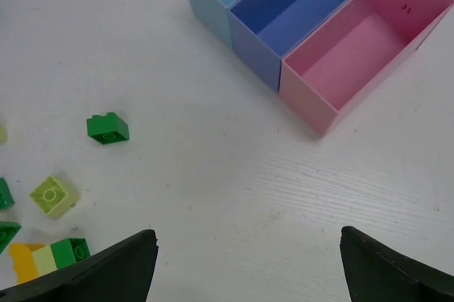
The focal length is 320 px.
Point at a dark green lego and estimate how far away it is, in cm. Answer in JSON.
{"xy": [108, 128], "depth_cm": 33.0}
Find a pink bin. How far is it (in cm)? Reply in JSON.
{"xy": [349, 55], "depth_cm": 37.1}
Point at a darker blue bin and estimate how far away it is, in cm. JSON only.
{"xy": [269, 26], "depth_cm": 37.6}
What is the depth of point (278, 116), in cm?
36.3
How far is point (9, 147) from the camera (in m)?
0.359
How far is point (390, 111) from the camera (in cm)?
36.3
